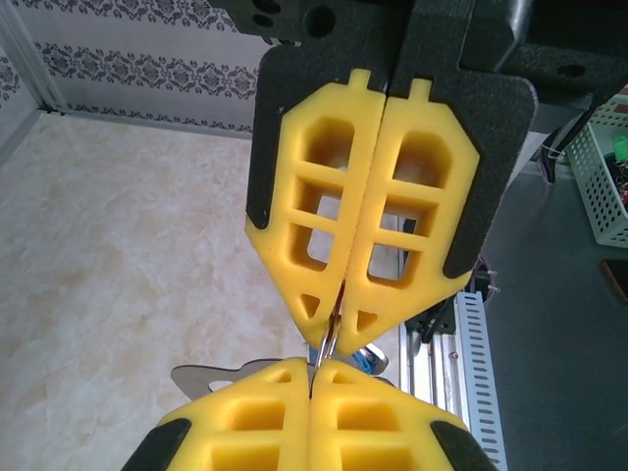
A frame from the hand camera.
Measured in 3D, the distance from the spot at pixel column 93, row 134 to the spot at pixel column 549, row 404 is 0.874 metres.
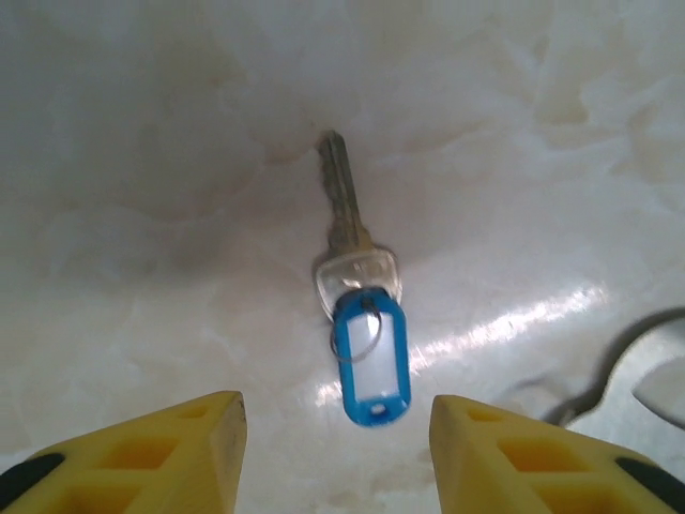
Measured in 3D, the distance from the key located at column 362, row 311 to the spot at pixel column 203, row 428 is 0.060 metres.
